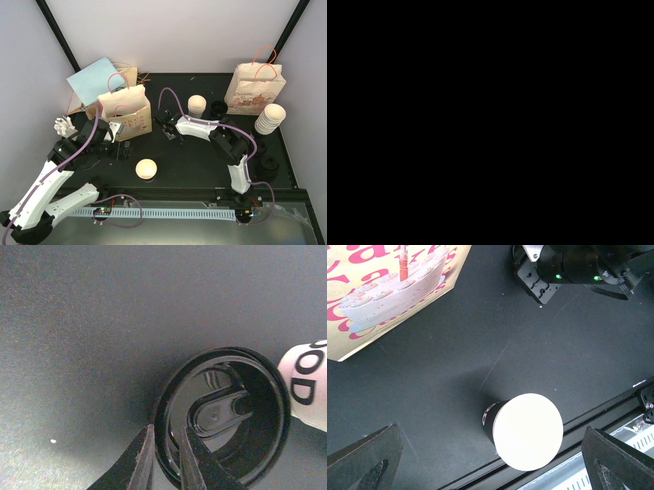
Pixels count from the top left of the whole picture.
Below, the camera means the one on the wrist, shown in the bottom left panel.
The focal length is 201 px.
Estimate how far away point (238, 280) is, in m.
0.135
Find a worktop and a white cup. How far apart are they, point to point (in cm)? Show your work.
Worktop: pixel (92, 316), depth ≈ 10.4 cm
White cup: pixel (306, 393), depth ≈ 12.9 cm
Gap across the image ≈ 13.8 cm
Depth gap = 12.9 − 10.4 = 2.5 cm
Total distance = √(gap across the image² + depth gap²) = √(13.8² + 2.5²) = 14.0 cm
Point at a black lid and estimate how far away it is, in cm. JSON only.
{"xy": [225, 414], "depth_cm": 13.4}
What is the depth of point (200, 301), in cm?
12.6
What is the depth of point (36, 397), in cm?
9.7
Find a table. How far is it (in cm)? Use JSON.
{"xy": [77, 321], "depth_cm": 10.1}
